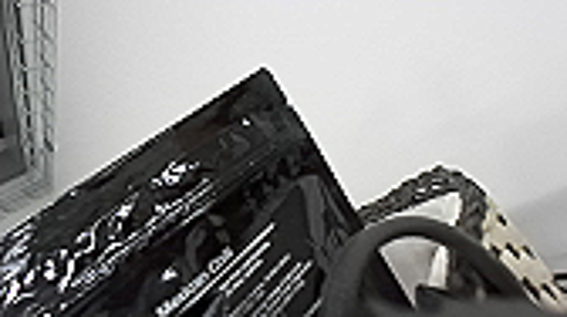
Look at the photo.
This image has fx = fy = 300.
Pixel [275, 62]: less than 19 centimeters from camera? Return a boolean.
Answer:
false
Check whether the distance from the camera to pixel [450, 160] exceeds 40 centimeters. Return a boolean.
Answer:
false
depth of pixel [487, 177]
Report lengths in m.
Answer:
0.268 meters
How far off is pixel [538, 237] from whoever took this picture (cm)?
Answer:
26.9 centimeters
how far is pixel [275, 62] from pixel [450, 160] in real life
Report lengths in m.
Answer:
0.210 meters
